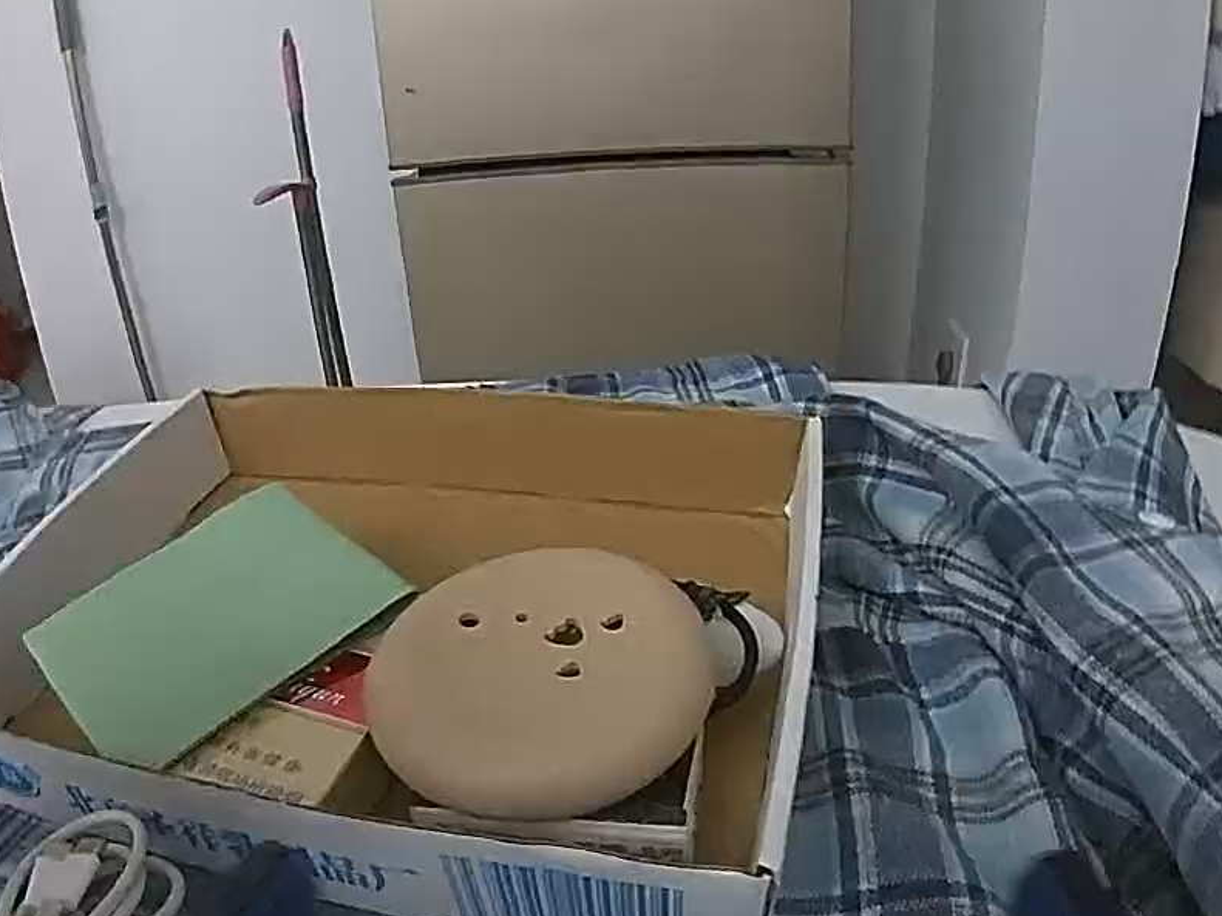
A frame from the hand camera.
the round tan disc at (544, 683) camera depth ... 21.3 cm
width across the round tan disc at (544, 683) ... 8.1 cm
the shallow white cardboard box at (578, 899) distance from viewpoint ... 18.3 cm
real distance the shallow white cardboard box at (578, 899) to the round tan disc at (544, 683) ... 5.2 cm
